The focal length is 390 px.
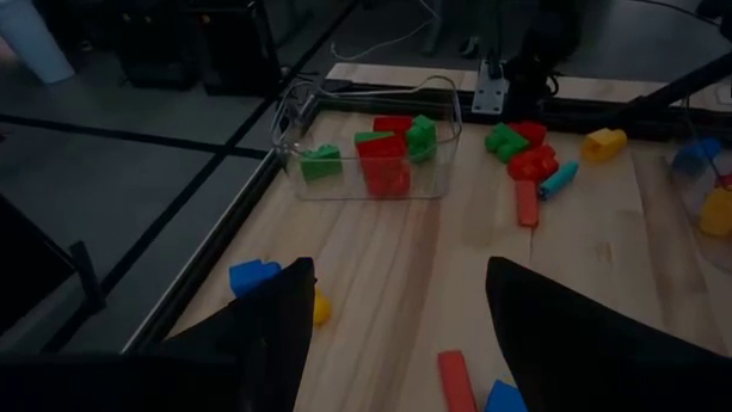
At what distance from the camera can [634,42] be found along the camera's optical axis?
2.527 metres

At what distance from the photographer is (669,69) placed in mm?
2248

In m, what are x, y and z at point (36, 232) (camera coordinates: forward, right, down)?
(1.400, -1.192, 0.095)

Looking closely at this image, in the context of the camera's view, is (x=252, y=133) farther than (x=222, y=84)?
No

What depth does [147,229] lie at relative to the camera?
5.834ft

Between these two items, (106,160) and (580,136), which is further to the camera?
(106,160)

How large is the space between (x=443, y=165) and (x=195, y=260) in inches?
13.67

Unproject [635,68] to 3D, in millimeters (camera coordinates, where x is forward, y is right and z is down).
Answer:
(2287, 1624, -826)

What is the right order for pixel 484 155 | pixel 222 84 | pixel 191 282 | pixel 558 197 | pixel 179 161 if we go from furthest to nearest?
pixel 222 84
pixel 179 161
pixel 484 155
pixel 558 197
pixel 191 282

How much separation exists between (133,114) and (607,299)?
9.438 feet

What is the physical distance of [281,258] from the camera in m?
0.504

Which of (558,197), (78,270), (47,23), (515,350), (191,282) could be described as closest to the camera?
(515,350)

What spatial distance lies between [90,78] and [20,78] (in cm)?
62.5

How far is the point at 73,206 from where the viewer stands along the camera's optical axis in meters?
1.951

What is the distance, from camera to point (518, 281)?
0.288 feet

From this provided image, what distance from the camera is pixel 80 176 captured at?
212.8 cm

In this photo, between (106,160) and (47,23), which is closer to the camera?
(106,160)

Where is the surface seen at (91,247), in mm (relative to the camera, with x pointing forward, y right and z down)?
(1735, -1232, 188)

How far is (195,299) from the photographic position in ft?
1.555

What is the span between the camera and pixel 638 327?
6.6 centimetres

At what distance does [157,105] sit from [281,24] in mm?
1231

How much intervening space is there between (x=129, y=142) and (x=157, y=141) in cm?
17.6

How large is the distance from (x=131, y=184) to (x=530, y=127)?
2.062 m
